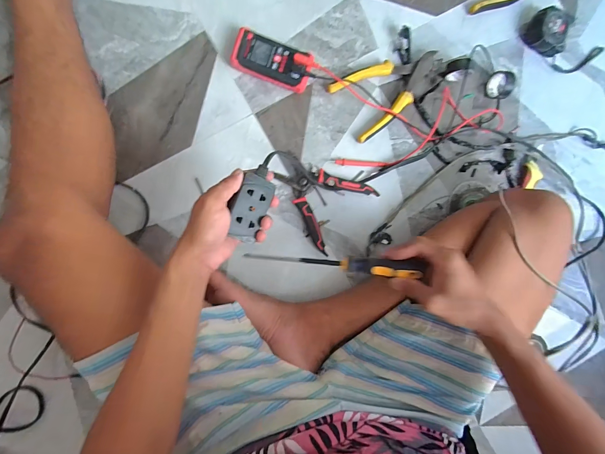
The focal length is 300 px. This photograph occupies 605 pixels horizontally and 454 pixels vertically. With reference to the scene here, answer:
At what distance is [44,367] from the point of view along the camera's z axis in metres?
0.466

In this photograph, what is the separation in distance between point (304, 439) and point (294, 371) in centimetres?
7.6

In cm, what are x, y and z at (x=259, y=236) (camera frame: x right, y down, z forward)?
(-5.1, 1.2, 36.1)

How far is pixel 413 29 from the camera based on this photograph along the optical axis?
1.684 feet

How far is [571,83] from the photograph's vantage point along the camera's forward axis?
54.3cm

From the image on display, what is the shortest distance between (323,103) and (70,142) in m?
0.358

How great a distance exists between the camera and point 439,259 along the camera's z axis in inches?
14.00

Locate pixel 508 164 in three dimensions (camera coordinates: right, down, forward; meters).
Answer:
(0.363, -0.110, 0.535)

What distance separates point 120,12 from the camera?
462 mm

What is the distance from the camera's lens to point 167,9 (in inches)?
18.45

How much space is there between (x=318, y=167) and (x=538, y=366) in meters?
0.371

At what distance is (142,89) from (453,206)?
0.547m

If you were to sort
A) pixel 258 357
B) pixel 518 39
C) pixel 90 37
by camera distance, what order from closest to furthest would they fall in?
pixel 258 357, pixel 90 37, pixel 518 39

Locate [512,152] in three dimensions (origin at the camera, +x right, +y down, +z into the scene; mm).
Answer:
(367, -131, 528)

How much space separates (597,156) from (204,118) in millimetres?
705

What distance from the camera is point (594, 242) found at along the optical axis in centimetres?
54.8

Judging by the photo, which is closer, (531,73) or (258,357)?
(258,357)

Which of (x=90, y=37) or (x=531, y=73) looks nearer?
(x=90, y=37)

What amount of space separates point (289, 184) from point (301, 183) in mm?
19

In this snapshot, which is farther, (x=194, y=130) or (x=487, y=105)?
(x=487, y=105)

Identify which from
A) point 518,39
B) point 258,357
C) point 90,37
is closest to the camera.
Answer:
point 258,357

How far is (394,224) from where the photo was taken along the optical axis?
0.515 metres

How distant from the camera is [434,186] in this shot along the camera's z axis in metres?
0.524
